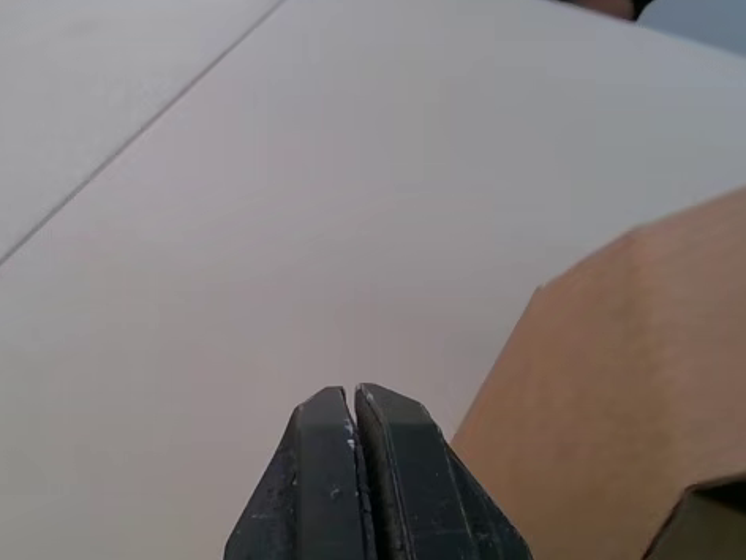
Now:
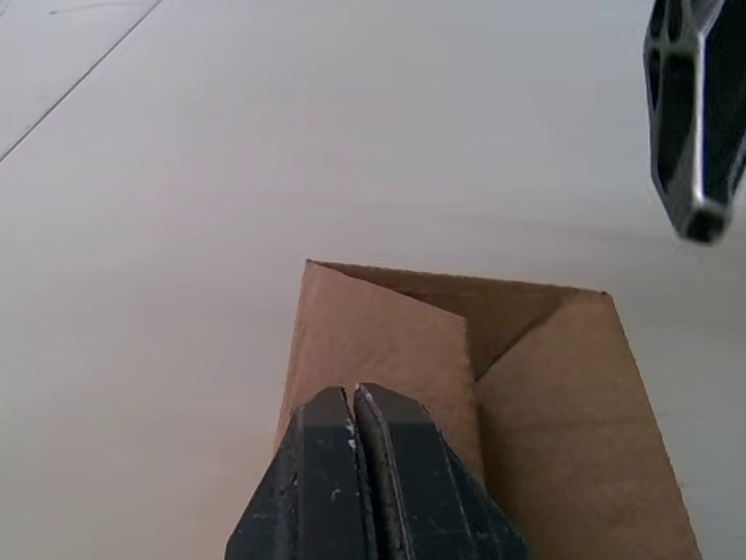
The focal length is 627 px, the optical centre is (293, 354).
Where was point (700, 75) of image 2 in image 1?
out of view
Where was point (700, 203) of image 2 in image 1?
moved
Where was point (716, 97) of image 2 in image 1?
moved
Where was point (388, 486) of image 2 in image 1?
on the gripper
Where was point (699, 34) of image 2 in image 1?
out of view
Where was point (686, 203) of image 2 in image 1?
moved
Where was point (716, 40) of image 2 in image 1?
moved
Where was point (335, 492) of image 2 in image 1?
on the gripper
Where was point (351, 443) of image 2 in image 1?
on the gripper
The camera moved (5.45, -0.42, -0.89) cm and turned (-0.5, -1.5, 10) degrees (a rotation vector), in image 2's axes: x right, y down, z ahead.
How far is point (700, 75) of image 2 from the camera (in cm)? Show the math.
Match in image 1: out of view, so can't triangulate
Depth by eye ≈ 8.0 cm
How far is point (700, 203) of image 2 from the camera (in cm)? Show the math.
Match in image 1: it moved, so can't triangulate
Depth by eye ≈ 7.3 cm
